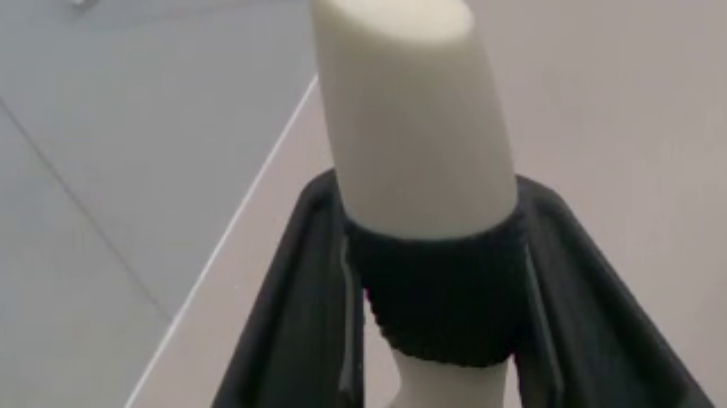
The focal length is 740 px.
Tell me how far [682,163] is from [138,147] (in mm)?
481

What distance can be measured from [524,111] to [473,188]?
0.730m

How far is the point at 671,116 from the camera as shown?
713mm

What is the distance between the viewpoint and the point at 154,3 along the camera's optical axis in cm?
66.4

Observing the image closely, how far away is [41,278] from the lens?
0.541 meters

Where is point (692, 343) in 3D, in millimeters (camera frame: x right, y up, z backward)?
(232, -99, -514)

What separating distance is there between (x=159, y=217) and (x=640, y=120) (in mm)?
467

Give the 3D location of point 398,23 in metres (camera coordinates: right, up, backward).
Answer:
(0.003, 0.017, -0.072)

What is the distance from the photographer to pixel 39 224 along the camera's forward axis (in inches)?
21.27

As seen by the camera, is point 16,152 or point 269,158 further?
point 269,158

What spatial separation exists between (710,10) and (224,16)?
0.539m

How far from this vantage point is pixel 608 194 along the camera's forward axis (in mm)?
655

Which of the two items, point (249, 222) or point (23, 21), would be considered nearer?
point (23, 21)

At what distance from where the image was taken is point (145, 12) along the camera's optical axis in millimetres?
654

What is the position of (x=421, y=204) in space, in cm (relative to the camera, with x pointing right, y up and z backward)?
(0.6, 0.0, -8.1)

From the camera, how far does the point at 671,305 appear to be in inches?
21.43

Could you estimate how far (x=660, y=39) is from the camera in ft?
2.682

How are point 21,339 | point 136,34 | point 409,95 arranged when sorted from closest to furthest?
1. point 409,95
2. point 21,339
3. point 136,34

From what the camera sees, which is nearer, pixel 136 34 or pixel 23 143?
pixel 23 143

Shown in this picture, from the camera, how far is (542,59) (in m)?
0.854

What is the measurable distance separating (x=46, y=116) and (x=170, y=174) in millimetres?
145

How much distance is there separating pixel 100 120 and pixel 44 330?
0.171 meters

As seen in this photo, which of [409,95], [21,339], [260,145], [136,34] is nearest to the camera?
[409,95]
